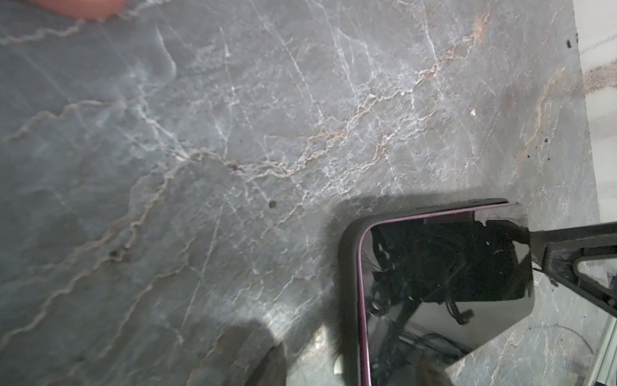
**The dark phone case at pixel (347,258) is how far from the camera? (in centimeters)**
It's roughly 11.0 cm from the lens.

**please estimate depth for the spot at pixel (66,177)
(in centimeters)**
Around 8.1 cm.

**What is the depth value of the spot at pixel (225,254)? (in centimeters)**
9.7 cm, roughly.

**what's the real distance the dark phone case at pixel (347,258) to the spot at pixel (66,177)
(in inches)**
About 3.4 in.

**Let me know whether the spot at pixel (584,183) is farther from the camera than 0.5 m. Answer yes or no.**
No.

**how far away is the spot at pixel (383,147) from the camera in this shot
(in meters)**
Around 0.133 m.

